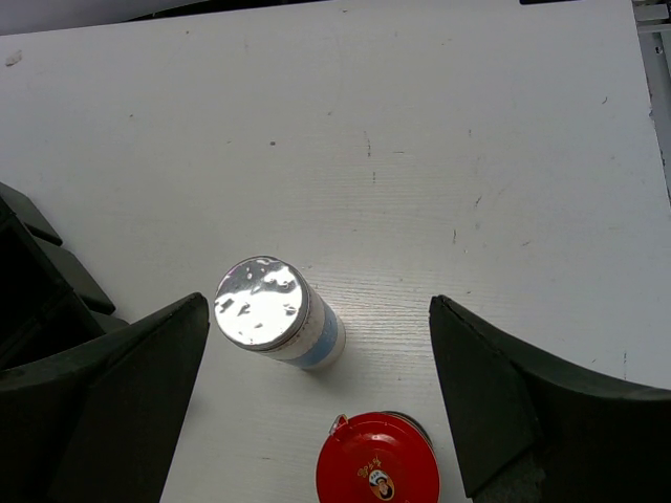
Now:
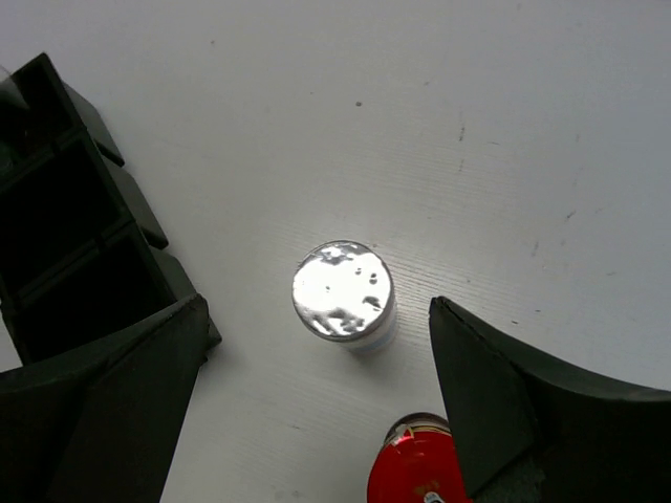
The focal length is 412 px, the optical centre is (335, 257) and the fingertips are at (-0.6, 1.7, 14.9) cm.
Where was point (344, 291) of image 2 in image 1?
[262, 304]
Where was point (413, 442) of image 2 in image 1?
[349, 427]
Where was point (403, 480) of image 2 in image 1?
[346, 465]
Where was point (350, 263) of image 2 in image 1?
[264, 276]
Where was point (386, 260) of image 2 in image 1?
[322, 277]
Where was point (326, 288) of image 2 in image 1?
[246, 305]
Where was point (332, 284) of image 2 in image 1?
[251, 299]
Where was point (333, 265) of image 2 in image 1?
[249, 281]
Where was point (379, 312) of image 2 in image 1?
[293, 317]
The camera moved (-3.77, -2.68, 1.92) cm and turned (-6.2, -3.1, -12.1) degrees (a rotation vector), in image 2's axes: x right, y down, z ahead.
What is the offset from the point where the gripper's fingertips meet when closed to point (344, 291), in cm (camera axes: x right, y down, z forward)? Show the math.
Same point in image 1: (262, 304)
Lens distortion: small
Corrected for the turn = (262, 304) rotated by (6.2, 3.1, 12.1) degrees = (281, 246)
Parallax in x = 281 - 344 = -63 px
Pixels from centre = 281 - 335 = -54 px
Depth = (focal length · move right - pixels from centre · move ahead) / parallax = (412 · (-3.77) - (-54) · 1.92) / (-63) = (-1553.24 - (-103.68)) / (-63) = -1449.56 / (-63) = 23.0 cm
Right of the camera = (x - centre x) · depth / focal length = (344 - 335) · 23.0 / 412 = 0.5 cm
Down from the camera = (y - centre y) · depth / focal length = (291 - 257) · 23.0 / 412 = 1.9 cm
Offset = (right, down, depth) - fingertips = (0.5, 1.9, 23.0) - (-0.6, 1.7, 14.9) = (1.1, 0.2, 8.1) cm
Between the fingers? no
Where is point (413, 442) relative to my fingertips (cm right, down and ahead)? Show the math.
Same point in image 1: (349, 427)
Lens distortion: small
Corrected for the turn = (349, 427) rotated by (6.2, 3.1, 12.1) degrees = (340, 379)
Parallax in x = 340 - 413 = -73 px
Pixels from centre = 340 - 335 = 5 px
Depth = (focal length · move right - pixels from centre · move ahead) / parallax = (412 · (-3.77) - 5 · 1.92) / (-73) = (-1553.24 - 9.6) / (-73) = -1562.84 / (-73) = 21.4 cm
Right of the camera = (x - centre x) · depth / focal length = (413 - 335) · 21.4 / 412 = 4.1 cm
Down from the camera = (y - centre y) · depth / focal length = (442 - 257) · 21.4 / 412 = 9.6 cm
Offset = (right, down, depth) - fingertips = (4.1, 9.6, 21.4) - (-0.6, 1.7, 14.9) = (4.7, 7.9, 6.5) cm
Between the fingers? no
